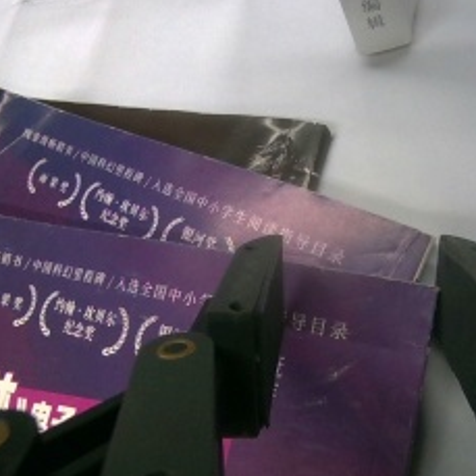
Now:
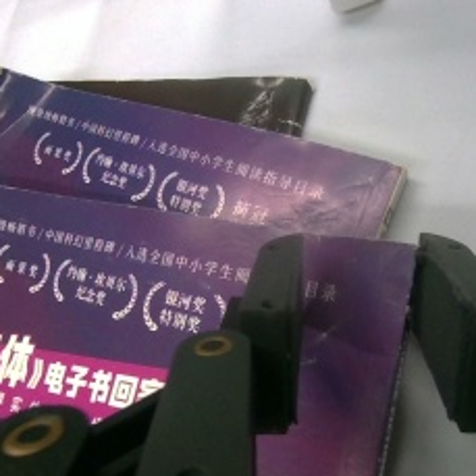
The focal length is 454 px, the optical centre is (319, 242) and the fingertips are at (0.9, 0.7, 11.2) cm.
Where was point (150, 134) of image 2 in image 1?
[155, 172]
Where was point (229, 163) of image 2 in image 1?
[240, 213]
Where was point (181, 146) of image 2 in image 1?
[188, 190]
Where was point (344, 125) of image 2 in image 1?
[365, 181]
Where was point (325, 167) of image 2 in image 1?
[346, 228]
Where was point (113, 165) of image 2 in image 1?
[113, 202]
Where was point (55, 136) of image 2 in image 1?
[51, 164]
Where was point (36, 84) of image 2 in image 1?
[34, 106]
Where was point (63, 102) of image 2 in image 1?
[61, 128]
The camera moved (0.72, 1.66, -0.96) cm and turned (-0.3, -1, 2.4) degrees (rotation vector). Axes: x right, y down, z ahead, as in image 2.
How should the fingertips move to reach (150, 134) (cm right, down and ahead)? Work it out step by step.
Same point in image 1: (155, 172)
Lens distortion: small
Without the rotation = (155, 172) rotated by (0.3, 1, -2.4) degrees = (161, 177)
Parallax in y = 177 − 134 = 43 px
Pixels from centre = 177 − 242 = -65 px
Depth = (focal length × move down − pixels from centre × move ahead) ÷ parallax = (454 × 1.66 − (-65) × (-0.96)) ÷ 43 = (753.64 − 62.4) ÷ 43 = 691.24 ÷ 43 = 16.1 cm
Right of the camera = (x − centre x) × depth ÷ focal length = (150 − 319) × 16.1 ÷ 454 = -6.0 cm
Down from the camera = (y − centre y) × depth ÷ focal length = (134 − 242) × 16.1 ÷ 454 = -3.8 cm
From the fingertips = (right, down, depth) − fingertips = (-6.0, -3.8, 16.1) − (0.9, 0.7, 11.2) = (-6.9, -4.5, 4.9) cm
Between the fingers? no
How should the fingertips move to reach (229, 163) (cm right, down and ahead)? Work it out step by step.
Same point in image 1: (240, 213)
Lens distortion: small
Without the rotation = (240, 213) rotated by (0.3, 1, -2.4) degrees = (247, 214)
Parallax in y = 214 − 163 = 51 px
Pixels from centre = 214 − 242 = -28 px
Depth = (focal length × move down − pixels from centre × move ahead) ÷ parallax = (454 × 1.66 − (-28) × (-0.96)) ÷ 51 = (753.64 − 26.88) ÷ 51 = 726.76 ÷ 51 = 14.3 cm
Right of the camera = (x − centre x) × depth ÷ focal length = (229 − 319) × 14.3 ÷ 454 = -2.8 cm
Down from the camera = (y − centre y) × depth ÷ focal length = (163 − 242) × 14.3 ÷ 454 = -2.5 cm
From the fingertips = (right, down, depth) − fingertips = (-2.8, -2.5, 14.3) − (0.9, 0.7, 11.2) = (-3.7, -3.2, 3.1) cm
Between the fingers? no
